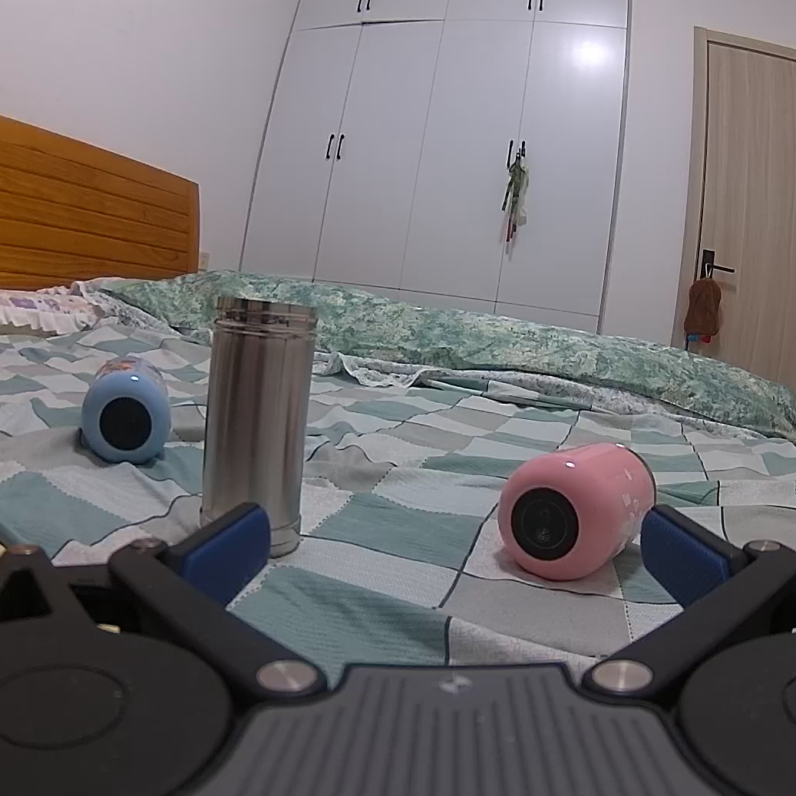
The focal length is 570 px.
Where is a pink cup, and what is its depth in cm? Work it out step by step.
Position in the image: (569, 507)
Edges: (564, 450), (591, 572)
Apparent size = sqrt((591 - 564)^2 + (572 - 450)^2) = 125 px
Actual size ≈ 7.8 cm
Distance from the camera = focal length * actual size / apparent size = 570 * 7.8 / 125 = 35.6 cm
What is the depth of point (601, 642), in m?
0.259
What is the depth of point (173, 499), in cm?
35.2
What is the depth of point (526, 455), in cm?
69.4
